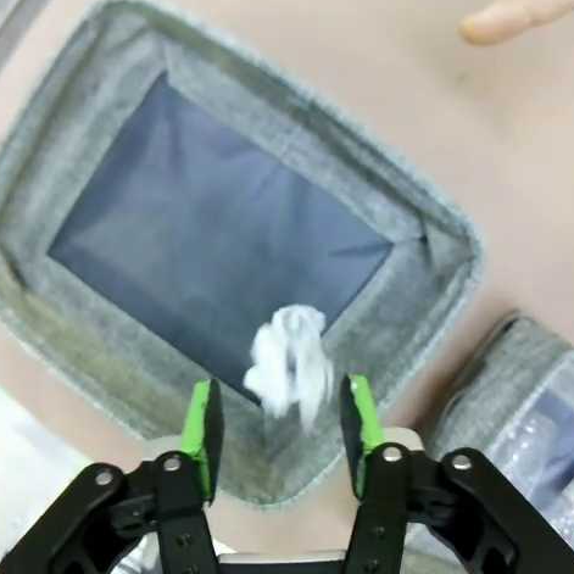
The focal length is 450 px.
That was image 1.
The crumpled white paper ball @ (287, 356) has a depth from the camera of 0.298 m.
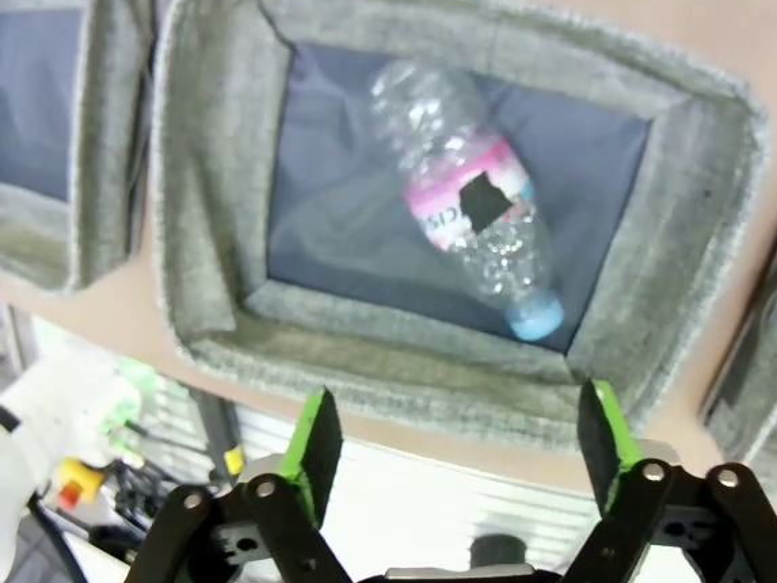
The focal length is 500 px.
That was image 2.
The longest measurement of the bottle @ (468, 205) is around 0.173 m.
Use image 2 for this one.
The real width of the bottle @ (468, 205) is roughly 0.061 m.
